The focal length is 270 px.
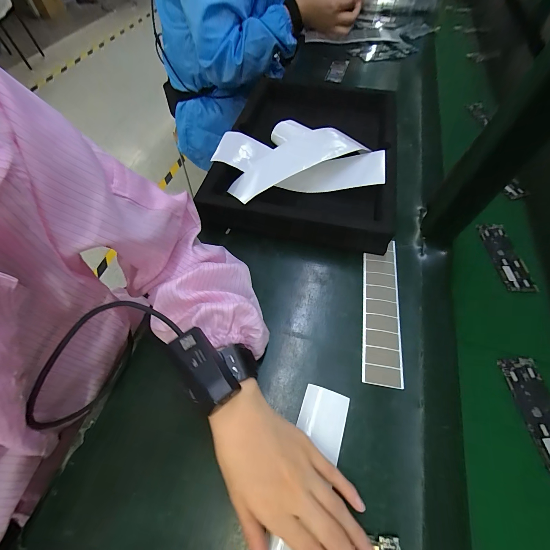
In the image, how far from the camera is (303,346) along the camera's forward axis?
334 millimetres

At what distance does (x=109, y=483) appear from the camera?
26.2 centimetres

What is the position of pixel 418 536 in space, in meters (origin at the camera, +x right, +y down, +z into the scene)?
(0.127, 0.233, 0.240)

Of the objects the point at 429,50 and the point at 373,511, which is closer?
the point at 373,511

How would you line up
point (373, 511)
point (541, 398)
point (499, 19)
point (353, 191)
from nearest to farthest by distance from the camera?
point (373, 511) → point (541, 398) → point (353, 191) → point (499, 19)

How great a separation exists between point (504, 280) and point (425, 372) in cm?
19.4

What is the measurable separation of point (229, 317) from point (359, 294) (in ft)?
0.62

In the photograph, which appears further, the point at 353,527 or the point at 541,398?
the point at 541,398

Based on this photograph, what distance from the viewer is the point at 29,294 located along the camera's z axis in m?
0.20

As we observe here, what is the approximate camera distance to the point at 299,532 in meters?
0.21

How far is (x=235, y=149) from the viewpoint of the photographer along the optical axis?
482mm

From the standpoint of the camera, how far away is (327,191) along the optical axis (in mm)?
451

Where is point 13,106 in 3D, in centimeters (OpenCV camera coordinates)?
(-15.3, -9.9, 15.7)

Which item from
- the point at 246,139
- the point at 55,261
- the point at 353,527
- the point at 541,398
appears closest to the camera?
the point at 55,261

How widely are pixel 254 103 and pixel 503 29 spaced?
2.422ft

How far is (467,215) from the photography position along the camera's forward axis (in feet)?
1.20

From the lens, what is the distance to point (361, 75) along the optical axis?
766mm

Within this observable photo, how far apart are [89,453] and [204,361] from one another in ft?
0.60

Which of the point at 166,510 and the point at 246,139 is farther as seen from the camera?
the point at 246,139

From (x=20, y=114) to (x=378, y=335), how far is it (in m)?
0.38

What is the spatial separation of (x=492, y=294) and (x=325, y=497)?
0.34 meters

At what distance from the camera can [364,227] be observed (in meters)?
0.36

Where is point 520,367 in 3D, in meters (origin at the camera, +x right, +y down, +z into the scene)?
(0.293, 0.110, 0.322)
